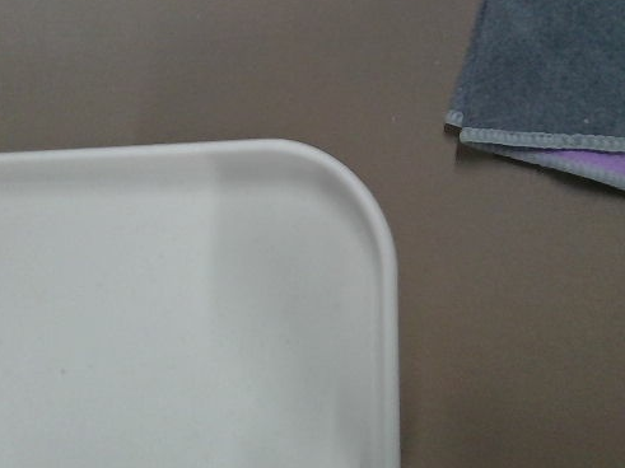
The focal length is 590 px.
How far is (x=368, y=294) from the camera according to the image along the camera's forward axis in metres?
0.18

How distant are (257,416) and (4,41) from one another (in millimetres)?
286

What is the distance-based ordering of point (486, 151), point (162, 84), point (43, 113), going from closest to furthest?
point (486, 151) < point (162, 84) < point (43, 113)

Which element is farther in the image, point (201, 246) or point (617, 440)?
point (617, 440)

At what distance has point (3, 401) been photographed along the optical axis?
0.21 meters

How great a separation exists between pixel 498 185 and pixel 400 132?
4.9 cm

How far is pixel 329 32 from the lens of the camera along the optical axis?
0.27 m

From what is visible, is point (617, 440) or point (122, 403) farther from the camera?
point (617, 440)

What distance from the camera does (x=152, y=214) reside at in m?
0.21

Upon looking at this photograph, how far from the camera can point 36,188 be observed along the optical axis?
8.62 inches

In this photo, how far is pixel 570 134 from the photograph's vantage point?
0.22m

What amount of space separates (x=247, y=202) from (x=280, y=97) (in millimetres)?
101

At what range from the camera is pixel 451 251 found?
254mm

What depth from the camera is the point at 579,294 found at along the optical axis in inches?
9.23

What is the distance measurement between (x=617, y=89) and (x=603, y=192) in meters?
0.04

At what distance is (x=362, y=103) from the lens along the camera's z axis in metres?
0.27

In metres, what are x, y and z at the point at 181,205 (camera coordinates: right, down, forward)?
(-0.045, -0.010, 0.206)

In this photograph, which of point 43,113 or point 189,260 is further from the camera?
point 43,113

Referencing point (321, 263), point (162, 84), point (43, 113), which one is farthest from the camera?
point (43, 113)

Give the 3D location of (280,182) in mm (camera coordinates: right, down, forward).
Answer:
(-10, -17, 193)

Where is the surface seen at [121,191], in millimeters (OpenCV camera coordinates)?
(-67, -15, 211)

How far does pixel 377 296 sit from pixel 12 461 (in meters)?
0.14

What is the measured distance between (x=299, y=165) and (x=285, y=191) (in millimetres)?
11
